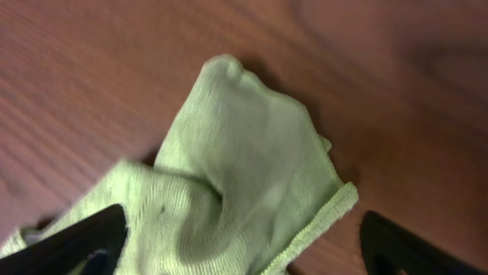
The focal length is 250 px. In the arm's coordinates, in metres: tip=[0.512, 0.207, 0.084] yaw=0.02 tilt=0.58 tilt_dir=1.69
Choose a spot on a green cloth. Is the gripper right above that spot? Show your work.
Green cloth: at (241, 194)
Spot straight below the gripper: (250, 201)
Offset right in the picture ≈ -0.007 m
Offset up in the picture ≈ 0.005 m
Picture right, in the arm's axes = (cos(yaw), sin(yaw)) = (cos(0.02), sin(0.02)) = (1.000, 0.020)
Picture up, in the arm's axes = (-sin(yaw), cos(yaw)) = (-0.020, 1.000)
Move = offset right × picture right + offset up × picture up = -0.007 × (1.000, 0.020) + 0.005 × (-0.020, 1.000) = (-0.007, 0.005) m
Goal = tip + move = (0.512, 0.207) + (-0.007, 0.005) = (0.505, 0.212) m
Distance to move = √((-0.007)² + 0.005²) = 0.009 m
Lined up (within 0.02 m)? 0.009 < 0.02, so yes
